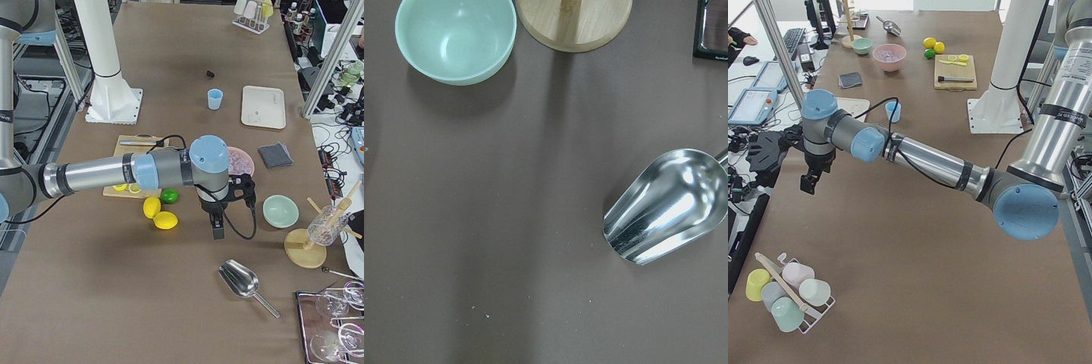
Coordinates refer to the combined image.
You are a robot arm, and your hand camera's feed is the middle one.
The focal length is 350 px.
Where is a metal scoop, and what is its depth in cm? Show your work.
Pixel: (670, 205)
Edge pixels: (683, 148), (721, 222)
Apparent size = √((721 - 683)² + (222 - 148)²) = 83 px
Physical size ≈ 9.1 cm
Distance from the camera = focal length × physical size / apparent size = 350 × 9.1 / 83 = 38.4 cm
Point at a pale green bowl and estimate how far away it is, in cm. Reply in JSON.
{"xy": [456, 36], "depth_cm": 43.8}
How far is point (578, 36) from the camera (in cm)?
43.7
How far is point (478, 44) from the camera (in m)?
0.437
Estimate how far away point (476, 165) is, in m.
0.423
